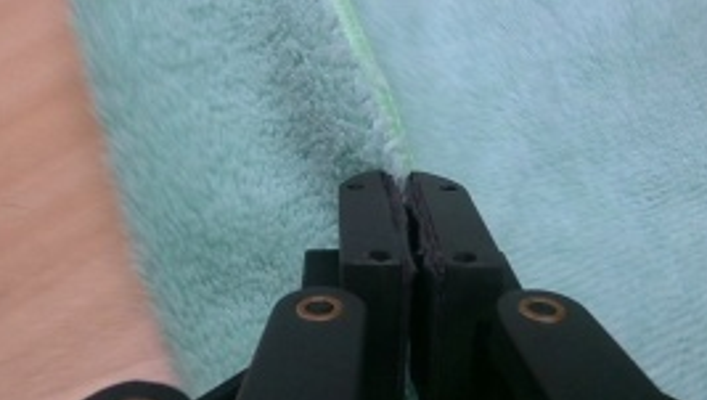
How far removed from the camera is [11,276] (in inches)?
5.05

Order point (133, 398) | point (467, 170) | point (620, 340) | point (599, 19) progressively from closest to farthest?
point (133, 398) < point (620, 340) < point (467, 170) < point (599, 19)

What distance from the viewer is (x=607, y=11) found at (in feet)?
0.497

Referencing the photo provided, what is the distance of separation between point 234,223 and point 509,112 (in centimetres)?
6.9

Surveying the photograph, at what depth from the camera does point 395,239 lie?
89 millimetres

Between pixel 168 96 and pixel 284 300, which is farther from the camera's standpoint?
pixel 168 96

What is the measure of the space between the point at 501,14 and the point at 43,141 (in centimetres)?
11.9

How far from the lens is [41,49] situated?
0.500ft

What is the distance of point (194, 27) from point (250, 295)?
0.071 m

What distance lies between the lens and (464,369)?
8.2 centimetres

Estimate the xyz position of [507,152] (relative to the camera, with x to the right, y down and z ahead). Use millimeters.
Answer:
(35, -11, 130)

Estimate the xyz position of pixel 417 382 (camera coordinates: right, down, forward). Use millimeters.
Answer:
(10, 29, 89)

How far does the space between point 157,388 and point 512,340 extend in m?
0.042

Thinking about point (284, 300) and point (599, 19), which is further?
point (599, 19)

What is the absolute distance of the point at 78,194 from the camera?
0.447 feet

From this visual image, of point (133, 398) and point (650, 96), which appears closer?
point (133, 398)

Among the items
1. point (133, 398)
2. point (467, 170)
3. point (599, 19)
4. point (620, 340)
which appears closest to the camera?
point (133, 398)

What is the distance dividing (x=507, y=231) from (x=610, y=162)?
3.2 cm

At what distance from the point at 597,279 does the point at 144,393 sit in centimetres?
8.8

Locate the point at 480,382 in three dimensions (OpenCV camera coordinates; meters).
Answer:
(0.019, 0.027, 0.083)

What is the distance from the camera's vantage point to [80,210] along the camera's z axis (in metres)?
0.135

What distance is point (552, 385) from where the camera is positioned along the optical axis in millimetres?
61

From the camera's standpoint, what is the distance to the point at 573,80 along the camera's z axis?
0.141 meters
